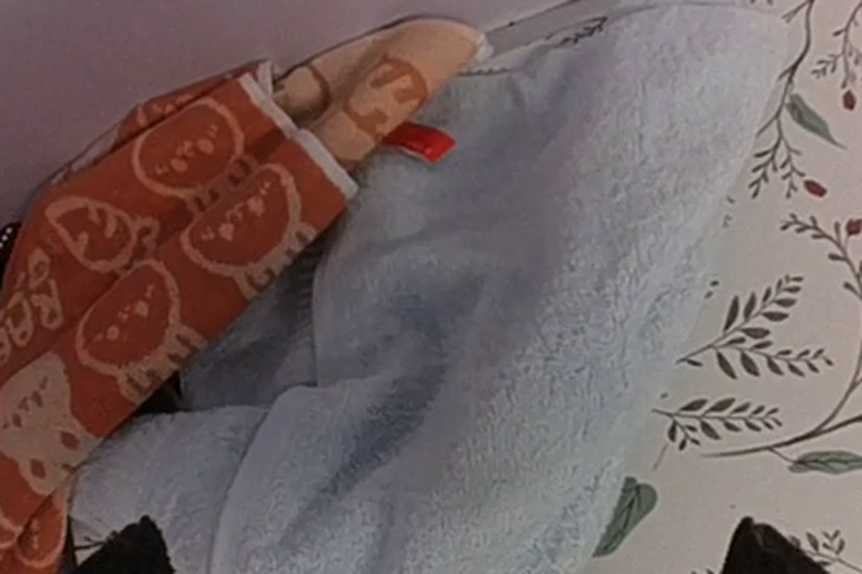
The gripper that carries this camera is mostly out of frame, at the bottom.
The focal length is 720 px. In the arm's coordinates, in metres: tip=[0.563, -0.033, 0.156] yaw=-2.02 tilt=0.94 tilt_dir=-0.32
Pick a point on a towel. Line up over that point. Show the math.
Towel: at (383, 522)
Going straight down, the gripper lands at: (524, 560)
Gap right in the image ~ -0.039 m
Gap up in the image ~ 0.011 m
Image right, in the arm's axes = (cos(yaw), sin(yaw)) = (cos(-2.02), sin(-2.02)) = (-0.434, -0.901)
Image up, in the arm's axes = (-sin(yaw), cos(yaw)) = (0.901, -0.434)
Move = gap right * image right + gap up * image up = -0.039 * (-0.434, -0.901) + 0.011 * (0.901, -0.434) = (0.027, 0.030) m
Target = tip + move = (0.563, -0.033) + (0.027, 0.030) = (0.590, -0.003) m
Length of the move = sqrt(0.027**2 + 0.030**2) = 0.040 m
Already lined up (within 0.02 m)? 0.040 >= 0.02, so no
